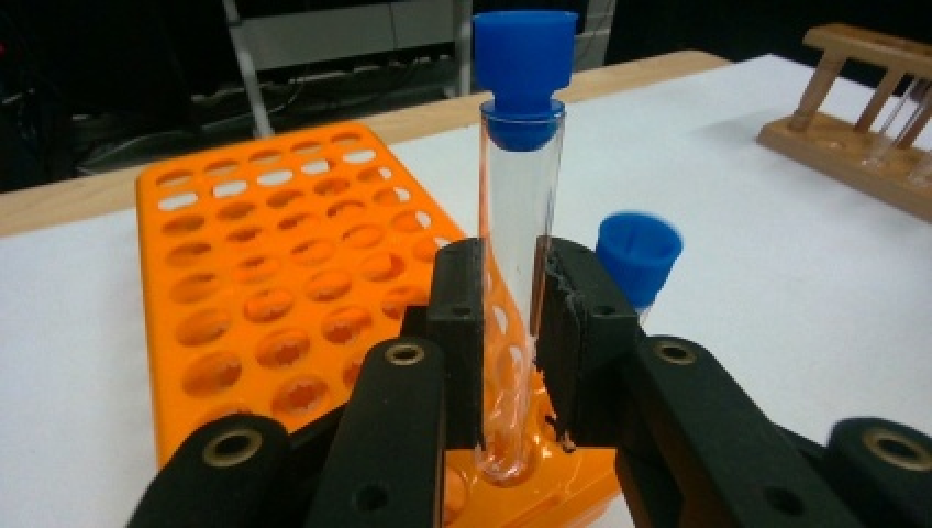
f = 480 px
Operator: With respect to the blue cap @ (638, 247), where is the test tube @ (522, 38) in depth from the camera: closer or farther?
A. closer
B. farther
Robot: A
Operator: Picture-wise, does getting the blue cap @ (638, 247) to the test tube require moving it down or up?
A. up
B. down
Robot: A
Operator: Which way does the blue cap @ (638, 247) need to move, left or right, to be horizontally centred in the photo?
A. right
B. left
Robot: B
